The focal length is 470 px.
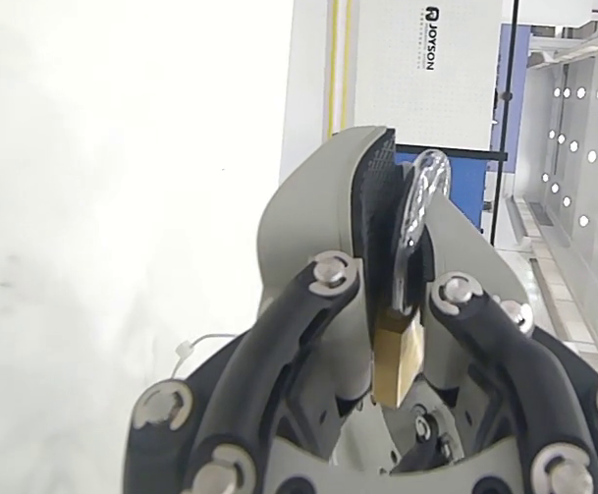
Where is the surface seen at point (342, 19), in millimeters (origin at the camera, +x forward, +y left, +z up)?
(2851, -250, 1447)

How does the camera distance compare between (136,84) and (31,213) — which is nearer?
(31,213)

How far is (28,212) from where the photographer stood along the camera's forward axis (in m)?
0.294

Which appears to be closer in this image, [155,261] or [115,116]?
[115,116]

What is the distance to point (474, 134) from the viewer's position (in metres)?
2.799

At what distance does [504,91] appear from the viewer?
274.6cm

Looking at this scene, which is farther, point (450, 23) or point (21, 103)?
point (450, 23)

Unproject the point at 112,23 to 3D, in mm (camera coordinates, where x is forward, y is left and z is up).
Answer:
(312, 120, 143)

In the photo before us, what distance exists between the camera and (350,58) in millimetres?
2917

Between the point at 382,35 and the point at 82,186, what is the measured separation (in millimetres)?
2843

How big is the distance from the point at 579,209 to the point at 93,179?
10.517 metres

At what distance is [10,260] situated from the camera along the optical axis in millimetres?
290

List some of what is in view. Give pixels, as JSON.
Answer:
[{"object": "silver shackle", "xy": [410, 244]}]

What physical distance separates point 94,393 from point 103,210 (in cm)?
13.5

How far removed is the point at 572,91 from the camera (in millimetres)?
8253

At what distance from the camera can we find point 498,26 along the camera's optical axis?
249.1 centimetres

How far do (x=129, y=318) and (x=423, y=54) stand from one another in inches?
109.30

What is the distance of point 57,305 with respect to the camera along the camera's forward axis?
1.088ft
